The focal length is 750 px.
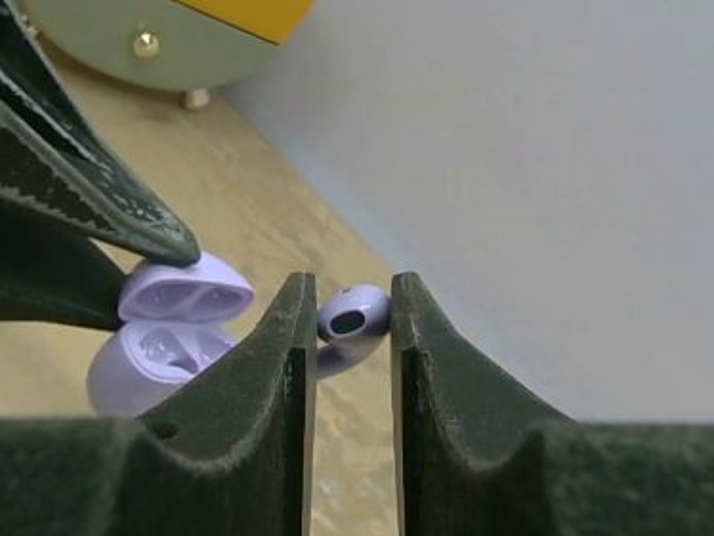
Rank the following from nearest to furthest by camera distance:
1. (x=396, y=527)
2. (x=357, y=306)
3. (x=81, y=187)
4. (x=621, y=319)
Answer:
(x=357, y=306), (x=81, y=187), (x=396, y=527), (x=621, y=319)

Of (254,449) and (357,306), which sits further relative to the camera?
(357,306)

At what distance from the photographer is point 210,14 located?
22.14 inches

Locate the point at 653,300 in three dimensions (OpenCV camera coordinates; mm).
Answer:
(235, 25, 594)

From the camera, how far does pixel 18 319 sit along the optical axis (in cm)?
19.3

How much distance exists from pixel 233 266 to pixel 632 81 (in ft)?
1.096

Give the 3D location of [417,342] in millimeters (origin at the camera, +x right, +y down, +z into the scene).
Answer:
(8, 10, 105)

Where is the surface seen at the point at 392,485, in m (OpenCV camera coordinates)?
(0.022, 0.132, 0.468)

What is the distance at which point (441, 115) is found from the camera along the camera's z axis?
2.117ft

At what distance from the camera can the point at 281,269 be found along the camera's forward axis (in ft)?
1.839

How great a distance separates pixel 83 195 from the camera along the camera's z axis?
17.6cm

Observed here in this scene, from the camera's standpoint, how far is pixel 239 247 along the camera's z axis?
1.796 ft

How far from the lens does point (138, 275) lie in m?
0.200

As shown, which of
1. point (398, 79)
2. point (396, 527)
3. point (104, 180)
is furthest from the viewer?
point (398, 79)

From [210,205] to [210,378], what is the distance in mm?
483

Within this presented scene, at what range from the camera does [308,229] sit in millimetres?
628

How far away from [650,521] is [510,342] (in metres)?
0.637

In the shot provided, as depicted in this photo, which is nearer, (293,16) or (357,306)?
(357,306)

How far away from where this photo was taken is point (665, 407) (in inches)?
23.76

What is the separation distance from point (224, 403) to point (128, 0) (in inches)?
20.25

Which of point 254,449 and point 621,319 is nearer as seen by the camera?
point 254,449

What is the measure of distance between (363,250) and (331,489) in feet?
0.875

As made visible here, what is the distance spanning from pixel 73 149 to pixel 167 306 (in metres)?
0.049
